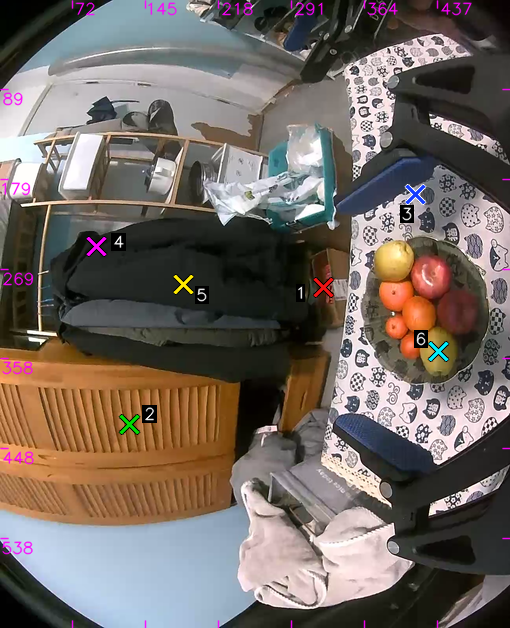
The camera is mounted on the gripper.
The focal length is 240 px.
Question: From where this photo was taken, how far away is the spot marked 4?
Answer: ~0.566 metres

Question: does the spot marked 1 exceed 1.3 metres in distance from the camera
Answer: No

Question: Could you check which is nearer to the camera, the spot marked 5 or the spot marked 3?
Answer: The spot marked 3

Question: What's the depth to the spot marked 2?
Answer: ~0.605 metres

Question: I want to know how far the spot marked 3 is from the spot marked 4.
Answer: ~0.814 metres

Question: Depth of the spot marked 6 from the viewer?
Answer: ~0.295 metres

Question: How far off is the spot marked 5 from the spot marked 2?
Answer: ~0.468 metres

